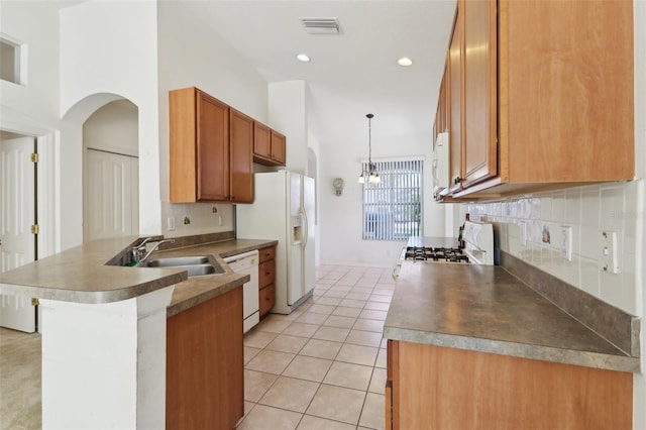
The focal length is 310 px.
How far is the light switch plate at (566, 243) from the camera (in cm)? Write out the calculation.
Opposite edges: (566, 225), (567, 260)
True size ~ 12.3 cm
Size in the image = sqrt((567 - 566)**2 + (260 - 225)**2) = 35 px
Depth = focal length * true size / size in the image = 310 * 12.3 / 35 = 108.9 cm
